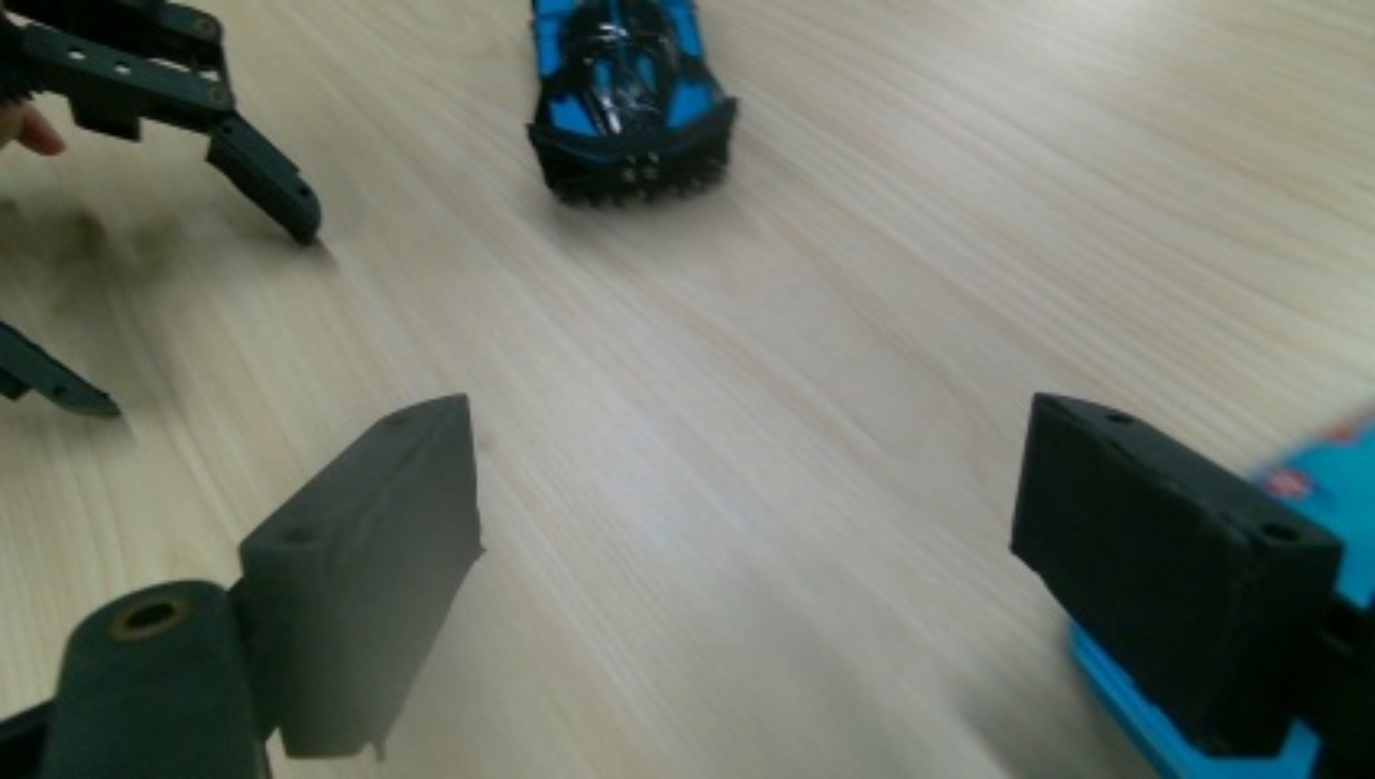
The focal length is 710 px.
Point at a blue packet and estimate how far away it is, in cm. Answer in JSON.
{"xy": [1347, 507], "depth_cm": 12.7}
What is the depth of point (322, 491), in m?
0.071
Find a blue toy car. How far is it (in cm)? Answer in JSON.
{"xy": [630, 89], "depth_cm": 23.6}
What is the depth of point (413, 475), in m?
0.079
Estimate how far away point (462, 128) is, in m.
0.279
